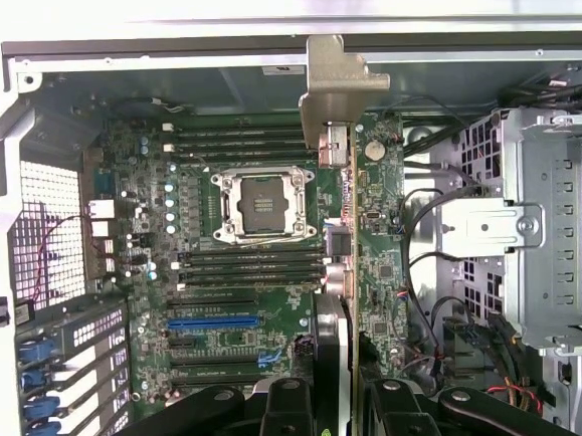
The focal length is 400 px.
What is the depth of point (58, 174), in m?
0.327
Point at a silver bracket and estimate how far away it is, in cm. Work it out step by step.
Pixel: (480, 227)
Endpoints: (440, 227), (542, 227)
Apparent size = 542 - 440 = 102 px
Actual size: about 8.7 cm
Distance = focal length * actual size / apparent size = 400 * 8.7 / 102 = 34.1 cm
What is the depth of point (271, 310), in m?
0.403
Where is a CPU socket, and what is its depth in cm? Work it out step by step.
Pixel: (261, 197)
Endpoints: (221, 206), (304, 203)
Apparent size = sqrt((304 - 221)^2 + (206 - 203)^2) = 83 px
Actual size: about 8.3 cm
Distance = focal length * actual size / apparent size = 400 * 8.3 / 83 = 40.0 cm
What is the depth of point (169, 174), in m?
0.394
